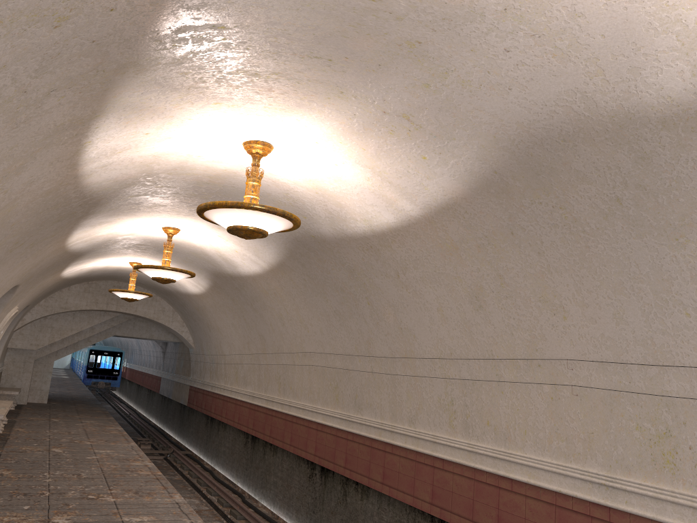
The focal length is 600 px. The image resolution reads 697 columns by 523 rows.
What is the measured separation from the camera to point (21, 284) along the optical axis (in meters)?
10.8

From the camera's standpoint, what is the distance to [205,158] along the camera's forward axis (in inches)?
253

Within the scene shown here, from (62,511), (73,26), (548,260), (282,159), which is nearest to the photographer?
(73,26)

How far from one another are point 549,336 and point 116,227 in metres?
7.10

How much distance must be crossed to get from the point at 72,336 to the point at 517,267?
1761 centimetres

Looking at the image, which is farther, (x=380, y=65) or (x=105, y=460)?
(x=105, y=460)

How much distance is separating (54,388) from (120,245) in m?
18.2

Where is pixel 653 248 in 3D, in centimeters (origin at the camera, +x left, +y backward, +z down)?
(-221, -437, -9)

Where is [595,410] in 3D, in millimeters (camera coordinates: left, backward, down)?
(-2155, -5256, 1301)

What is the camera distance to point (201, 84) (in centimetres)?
443

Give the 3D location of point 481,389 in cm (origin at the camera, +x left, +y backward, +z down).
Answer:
(-147, -665, 141)

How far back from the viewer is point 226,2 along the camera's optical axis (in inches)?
130

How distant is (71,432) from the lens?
1362 cm

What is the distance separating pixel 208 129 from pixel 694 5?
3909 millimetres

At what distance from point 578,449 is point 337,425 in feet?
16.5

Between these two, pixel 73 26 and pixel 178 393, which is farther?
pixel 178 393

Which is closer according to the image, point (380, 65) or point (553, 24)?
point (553, 24)

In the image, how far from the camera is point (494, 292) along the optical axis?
19.9 feet

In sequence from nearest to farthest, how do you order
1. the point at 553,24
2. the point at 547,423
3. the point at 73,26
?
the point at 73,26 → the point at 553,24 → the point at 547,423

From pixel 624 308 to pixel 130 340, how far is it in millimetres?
33261

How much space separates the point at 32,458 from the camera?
33.0ft

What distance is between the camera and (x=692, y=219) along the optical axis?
158 inches

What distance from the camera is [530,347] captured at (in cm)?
588
